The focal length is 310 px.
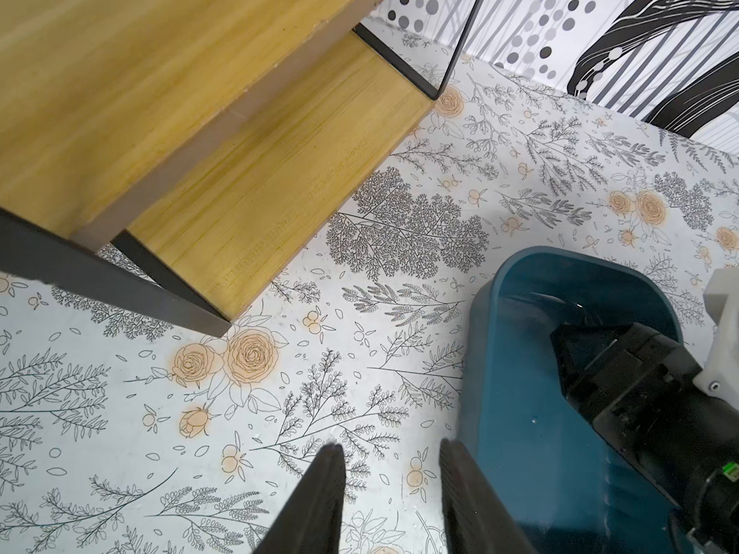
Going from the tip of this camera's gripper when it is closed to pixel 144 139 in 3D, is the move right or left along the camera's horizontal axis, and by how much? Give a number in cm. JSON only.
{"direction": "left", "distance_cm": 7.1}

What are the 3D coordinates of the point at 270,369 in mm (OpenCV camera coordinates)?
(-76, 67, 246)

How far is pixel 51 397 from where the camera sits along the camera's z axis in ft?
0.739

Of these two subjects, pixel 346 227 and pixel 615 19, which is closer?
pixel 346 227

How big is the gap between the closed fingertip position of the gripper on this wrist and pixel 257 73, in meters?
0.121

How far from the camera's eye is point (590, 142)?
34.3 centimetres

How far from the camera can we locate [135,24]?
102 mm

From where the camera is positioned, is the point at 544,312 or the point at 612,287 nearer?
the point at 612,287

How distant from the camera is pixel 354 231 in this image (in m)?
0.281

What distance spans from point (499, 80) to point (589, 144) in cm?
12.3

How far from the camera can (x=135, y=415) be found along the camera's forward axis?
22.8cm

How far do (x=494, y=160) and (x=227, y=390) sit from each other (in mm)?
316

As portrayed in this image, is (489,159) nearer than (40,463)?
No

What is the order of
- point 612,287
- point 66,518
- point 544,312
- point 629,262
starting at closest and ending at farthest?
1. point 66,518
2. point 612,287
3. point 544,312
4. point 629,262

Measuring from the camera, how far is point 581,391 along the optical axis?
0.638 feet

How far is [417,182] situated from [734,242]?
386 mm

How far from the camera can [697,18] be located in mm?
285

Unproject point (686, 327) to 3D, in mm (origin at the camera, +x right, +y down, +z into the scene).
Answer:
(331, 49, 306)

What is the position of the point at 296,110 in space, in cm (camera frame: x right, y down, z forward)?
(-6.6, -14.2, 28.9)

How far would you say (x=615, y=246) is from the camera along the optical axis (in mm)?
316

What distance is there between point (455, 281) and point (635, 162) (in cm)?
27.1

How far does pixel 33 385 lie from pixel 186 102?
245 mm

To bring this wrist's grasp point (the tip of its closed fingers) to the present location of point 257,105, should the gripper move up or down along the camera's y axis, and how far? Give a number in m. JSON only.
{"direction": "up", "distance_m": 0.107}

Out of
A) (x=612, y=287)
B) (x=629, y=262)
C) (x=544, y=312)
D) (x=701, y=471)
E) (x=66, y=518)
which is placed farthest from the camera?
(x=629, y=262)

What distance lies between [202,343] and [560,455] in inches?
12.05

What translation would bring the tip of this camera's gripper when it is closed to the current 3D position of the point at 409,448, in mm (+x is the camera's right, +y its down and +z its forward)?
(27, 77, 151)

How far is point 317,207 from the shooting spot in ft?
0.886
